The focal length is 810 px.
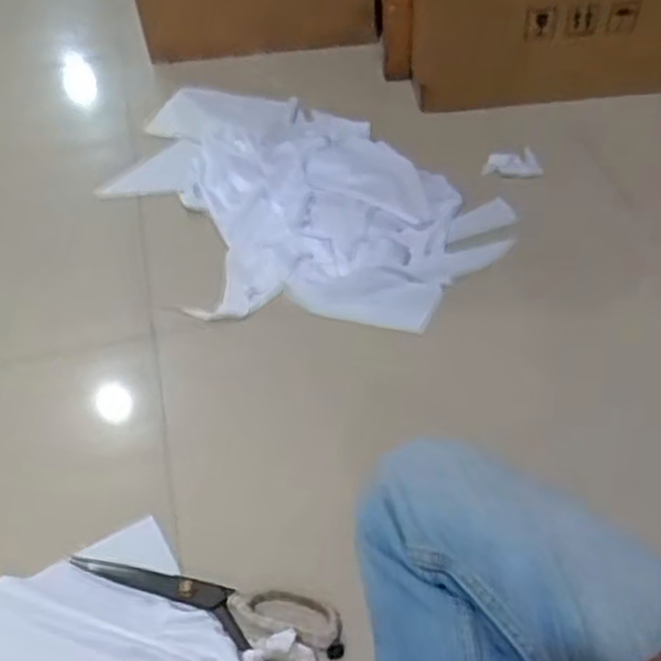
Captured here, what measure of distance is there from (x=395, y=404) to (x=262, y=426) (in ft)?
0.462

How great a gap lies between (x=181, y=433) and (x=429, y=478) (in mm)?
302

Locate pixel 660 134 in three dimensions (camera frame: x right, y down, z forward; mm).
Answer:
(481, -285, 1175)

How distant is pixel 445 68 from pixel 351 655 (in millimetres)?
810

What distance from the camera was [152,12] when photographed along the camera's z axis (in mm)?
1279

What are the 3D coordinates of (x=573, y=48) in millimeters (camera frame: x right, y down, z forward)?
(335, -387, 1114)

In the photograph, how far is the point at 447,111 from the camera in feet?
3.878

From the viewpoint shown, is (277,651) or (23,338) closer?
(277,651)

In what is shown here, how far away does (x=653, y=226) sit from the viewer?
107.4 centimetres

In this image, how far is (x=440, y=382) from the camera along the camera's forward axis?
2.830ft

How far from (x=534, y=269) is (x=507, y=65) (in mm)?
322

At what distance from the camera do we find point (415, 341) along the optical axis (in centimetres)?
88.0

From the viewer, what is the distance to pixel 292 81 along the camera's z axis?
118.7 centimetres

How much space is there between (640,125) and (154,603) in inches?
37.08

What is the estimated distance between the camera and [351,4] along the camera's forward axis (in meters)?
1.341

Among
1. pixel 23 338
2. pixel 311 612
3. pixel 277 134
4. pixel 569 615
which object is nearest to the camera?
pixel 569 615

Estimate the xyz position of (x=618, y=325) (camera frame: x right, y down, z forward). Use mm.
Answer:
(326, -5, 907)

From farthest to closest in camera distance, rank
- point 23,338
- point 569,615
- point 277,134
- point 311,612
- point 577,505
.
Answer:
point 277,134 → point 23,338 → point 311,612 → point 577,505 → point 569,615

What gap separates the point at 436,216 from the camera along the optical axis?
994mm

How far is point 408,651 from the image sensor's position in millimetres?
593

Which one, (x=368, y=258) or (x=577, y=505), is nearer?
(x=577, y=505)

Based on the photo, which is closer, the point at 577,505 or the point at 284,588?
the point at 577,505

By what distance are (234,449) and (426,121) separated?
0.613 metres
